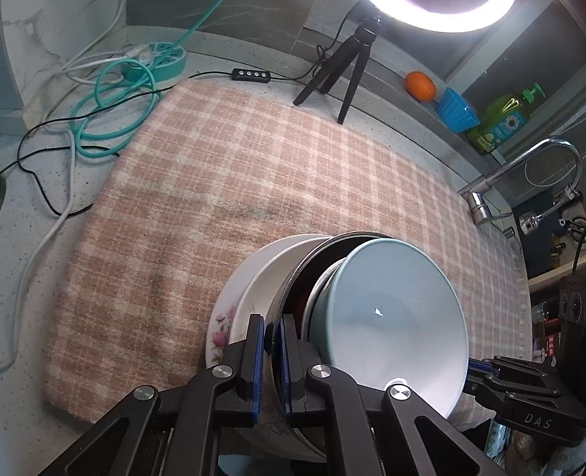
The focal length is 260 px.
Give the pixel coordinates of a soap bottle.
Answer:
[506, 113]

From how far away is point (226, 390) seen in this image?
0.226 ft

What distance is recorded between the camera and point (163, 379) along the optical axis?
161 mm

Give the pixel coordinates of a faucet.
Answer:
(499,174)

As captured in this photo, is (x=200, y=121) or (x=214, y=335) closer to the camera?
(x=214, y=335)

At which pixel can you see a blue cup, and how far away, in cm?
(456, 115), 43.9 cm

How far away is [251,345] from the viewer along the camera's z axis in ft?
0.300

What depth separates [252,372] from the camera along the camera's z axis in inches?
2.93

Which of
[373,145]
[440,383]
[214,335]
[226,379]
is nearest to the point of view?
[226,379]

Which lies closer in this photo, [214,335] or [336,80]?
[214,335]

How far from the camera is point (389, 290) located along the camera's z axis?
0.139 meters

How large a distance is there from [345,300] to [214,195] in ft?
0.552

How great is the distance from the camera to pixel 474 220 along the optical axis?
44.0 centimetres

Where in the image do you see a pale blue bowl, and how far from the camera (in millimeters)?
[398, 320], 138 millimeters

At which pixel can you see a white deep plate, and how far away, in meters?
(265, 279), 0.169 meters

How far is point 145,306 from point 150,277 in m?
0.026

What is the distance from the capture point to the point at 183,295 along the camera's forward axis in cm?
19.4

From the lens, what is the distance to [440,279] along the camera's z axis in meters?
0.146

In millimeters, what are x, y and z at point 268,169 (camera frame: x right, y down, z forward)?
(-26, -77, 277)

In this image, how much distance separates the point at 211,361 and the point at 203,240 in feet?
0.350

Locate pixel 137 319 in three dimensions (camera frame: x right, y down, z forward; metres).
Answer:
(-0.125, 0.065, 0.171)

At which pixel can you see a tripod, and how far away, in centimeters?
(356,74), 34.3 centimeters

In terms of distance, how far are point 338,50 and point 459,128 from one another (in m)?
0.352
